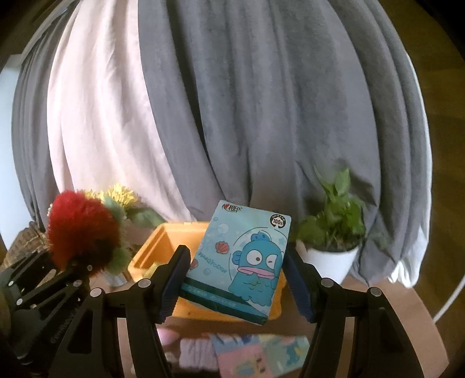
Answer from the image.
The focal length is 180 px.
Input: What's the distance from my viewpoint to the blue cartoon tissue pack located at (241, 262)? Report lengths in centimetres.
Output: 9.5 cm
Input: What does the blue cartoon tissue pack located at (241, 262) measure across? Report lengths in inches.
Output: 1.9 in
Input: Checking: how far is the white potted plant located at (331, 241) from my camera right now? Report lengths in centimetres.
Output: 30.2 cm
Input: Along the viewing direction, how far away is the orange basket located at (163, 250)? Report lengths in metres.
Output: 0.404 m
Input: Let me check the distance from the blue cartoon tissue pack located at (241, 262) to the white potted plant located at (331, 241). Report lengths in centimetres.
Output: 27.9 cm
